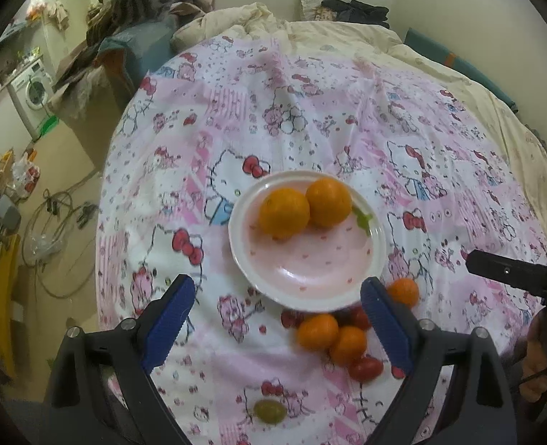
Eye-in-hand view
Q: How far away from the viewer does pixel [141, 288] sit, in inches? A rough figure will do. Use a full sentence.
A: Relative to the camera, pixel [141, 288] sits at a depth of 8 inches.
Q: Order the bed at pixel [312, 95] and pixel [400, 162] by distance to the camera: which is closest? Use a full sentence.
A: In the comparison between the bed at pixel [312, 95] and pixel [400, 162], the closer to the camera is pixel [400, 162].
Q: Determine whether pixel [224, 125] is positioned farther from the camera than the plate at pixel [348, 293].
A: Yes.
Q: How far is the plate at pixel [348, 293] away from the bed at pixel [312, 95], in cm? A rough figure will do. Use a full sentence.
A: From the plate at pixel [348, 293] to the bed at pixel [312, 95] it is 43 centimetres.
